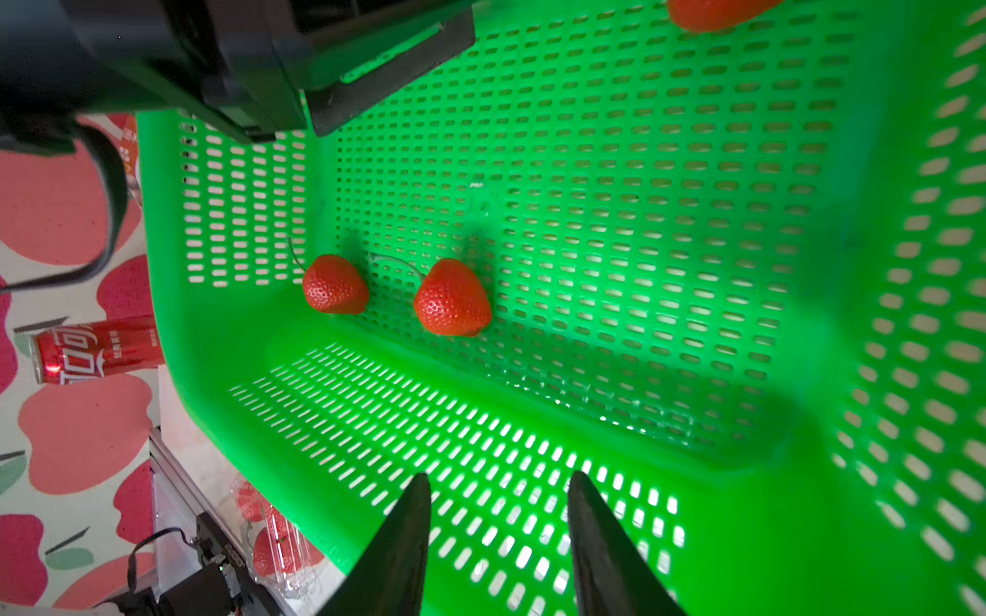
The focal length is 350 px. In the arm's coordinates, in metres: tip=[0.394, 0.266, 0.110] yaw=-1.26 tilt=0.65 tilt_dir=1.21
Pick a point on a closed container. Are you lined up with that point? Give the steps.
Closed container: at (277, 543)
Spot straight below the gripper: (587, 397)
Gap right in the picture ≈ -0.272 m
Gap up in the picture ≈ -0.170 m
Picture right, in the arm's axes = (cos(yaw), sin(yaw)) = (cos(-1.26), sin(-1.26)) = (0.306, -0.952)
Picture up, in the arm's axes = (-sin(yaw), cos(yaw)) = (0.952, 0.306)
Move = gap right * picture right + gap up * picture up = -0.272 * (0.306, -0.952) + (-0.170) * (0.952, 0.306) = (-0.245, 0.207) m
Target = tip + move = (0.394, 0.266) + (-0.245, 0.207) = (0.149, 0.473) m
Length of the move = sqrt((-0.245)^2 + 0.207^2) = 0.321 m
Lined up (within 0.02 m)? 0.321 >= 0.02, so no
